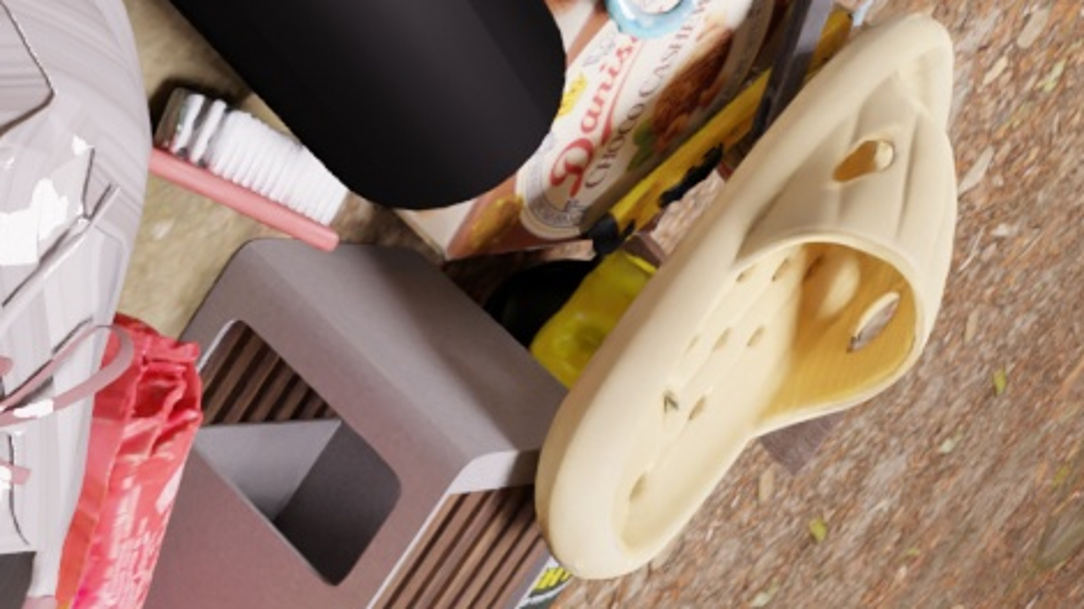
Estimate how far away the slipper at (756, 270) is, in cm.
75.9
